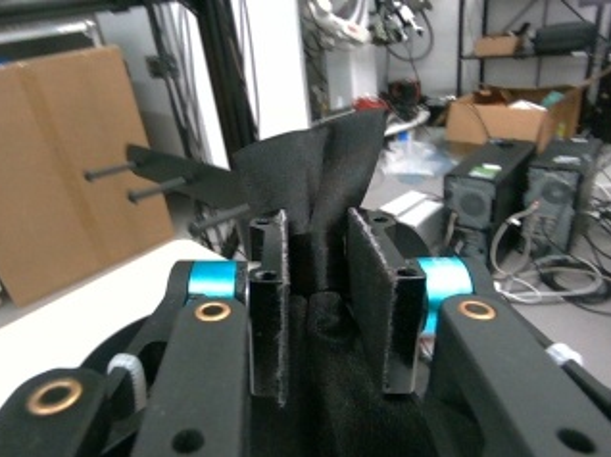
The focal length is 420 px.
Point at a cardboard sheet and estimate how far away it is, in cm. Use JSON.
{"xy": [2, 144], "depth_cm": 148.4}
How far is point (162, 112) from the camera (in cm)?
212.5
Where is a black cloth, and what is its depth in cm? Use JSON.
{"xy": [319, 168], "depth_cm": 11.0}
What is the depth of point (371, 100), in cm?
278.4
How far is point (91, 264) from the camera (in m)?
1.820
